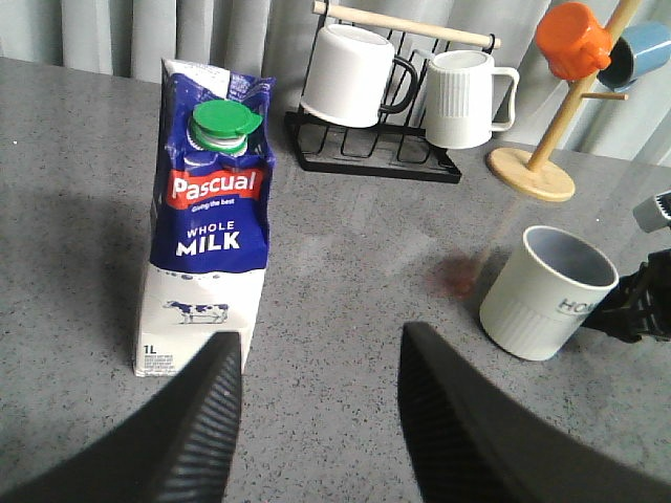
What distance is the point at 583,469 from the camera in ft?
0.216

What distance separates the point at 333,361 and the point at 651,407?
0.912ft

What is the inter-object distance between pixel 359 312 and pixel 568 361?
7.76 inches

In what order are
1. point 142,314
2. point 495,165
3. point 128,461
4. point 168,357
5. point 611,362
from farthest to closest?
1. point 495,165
2. point 611,362
3. point 168,357
4. point 142,314
5. point 128,461

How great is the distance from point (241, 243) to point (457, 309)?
26.9cm

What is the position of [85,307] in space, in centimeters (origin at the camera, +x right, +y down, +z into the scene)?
(-18.5, 5.9, 38.2)

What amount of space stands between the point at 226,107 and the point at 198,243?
0.245 feet

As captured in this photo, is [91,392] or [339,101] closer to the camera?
[91,392]

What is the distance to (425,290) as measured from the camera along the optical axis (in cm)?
50.1

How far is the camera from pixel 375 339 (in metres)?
0.432

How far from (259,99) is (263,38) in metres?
0.471

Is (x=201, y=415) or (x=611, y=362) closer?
(x=201, y=415)

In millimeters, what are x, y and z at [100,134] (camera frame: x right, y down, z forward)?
(-259, -103, 570)

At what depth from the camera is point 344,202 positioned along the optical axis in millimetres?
588

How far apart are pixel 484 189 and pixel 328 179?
227 millimetres

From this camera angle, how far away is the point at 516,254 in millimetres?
444

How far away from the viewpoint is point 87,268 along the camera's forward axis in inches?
16.27

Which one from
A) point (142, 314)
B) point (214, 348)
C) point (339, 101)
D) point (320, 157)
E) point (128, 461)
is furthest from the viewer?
point (320, 157)

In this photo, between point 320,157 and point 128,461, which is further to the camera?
point 320,157

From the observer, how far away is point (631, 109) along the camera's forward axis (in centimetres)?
84.0

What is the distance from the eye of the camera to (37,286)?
0.387 metres

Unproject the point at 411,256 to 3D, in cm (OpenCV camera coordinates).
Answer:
(7.9, 3.0, 54.0)

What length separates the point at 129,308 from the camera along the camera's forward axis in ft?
1.282
